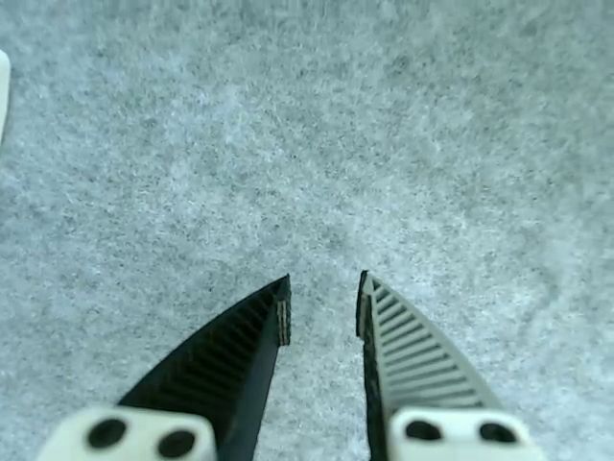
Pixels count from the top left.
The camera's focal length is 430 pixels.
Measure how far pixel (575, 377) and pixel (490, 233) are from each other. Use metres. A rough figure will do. In the real scene, pixel (575, 377) and pixel (490, 233) are separated by 0.08 m, point to point.
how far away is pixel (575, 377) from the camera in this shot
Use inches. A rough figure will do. Pixel (575, 377) sits 7 in from the camera.
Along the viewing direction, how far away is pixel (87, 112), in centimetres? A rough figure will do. Pixel (87, 112) is at a depth of 13 cm.
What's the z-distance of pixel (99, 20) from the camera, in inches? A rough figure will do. The distance from the camera to pixel (99, 20) is 5 in.
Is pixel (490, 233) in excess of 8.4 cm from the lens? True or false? true
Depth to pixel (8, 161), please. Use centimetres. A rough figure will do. The camera is separated from pixel (8, 161) by 14 cm.
